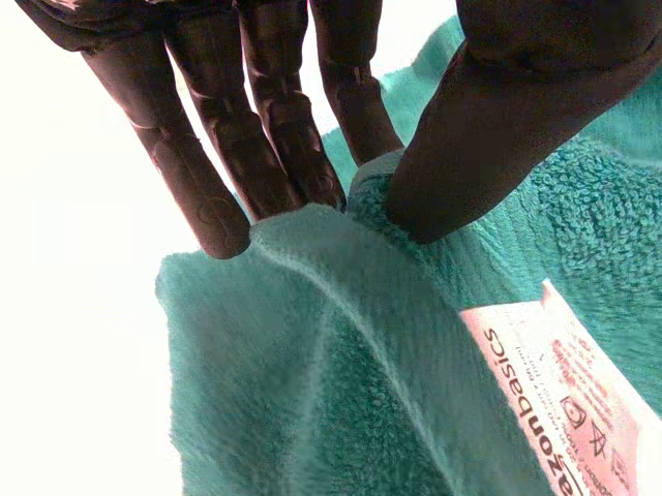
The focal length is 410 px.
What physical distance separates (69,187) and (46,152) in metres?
0.14

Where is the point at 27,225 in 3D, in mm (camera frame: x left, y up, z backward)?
(330, 28, -436)

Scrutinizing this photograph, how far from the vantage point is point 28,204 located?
18.58 inches

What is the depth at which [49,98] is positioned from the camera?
545 millimetres

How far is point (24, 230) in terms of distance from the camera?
1.412 feet

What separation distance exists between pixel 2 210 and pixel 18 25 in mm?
234

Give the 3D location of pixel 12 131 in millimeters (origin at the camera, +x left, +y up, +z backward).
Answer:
(426, 160, -537)

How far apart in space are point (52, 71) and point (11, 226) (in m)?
0.23

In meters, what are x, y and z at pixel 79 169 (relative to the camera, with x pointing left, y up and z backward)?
(0.318, 0.103, -0.506)

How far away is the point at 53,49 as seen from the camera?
1.727 feet

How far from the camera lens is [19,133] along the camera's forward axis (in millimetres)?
542

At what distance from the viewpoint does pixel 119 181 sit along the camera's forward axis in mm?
469

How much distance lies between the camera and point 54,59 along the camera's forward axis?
0.53 meters

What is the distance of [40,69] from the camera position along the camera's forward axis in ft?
1.73

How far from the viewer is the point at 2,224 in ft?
1.47
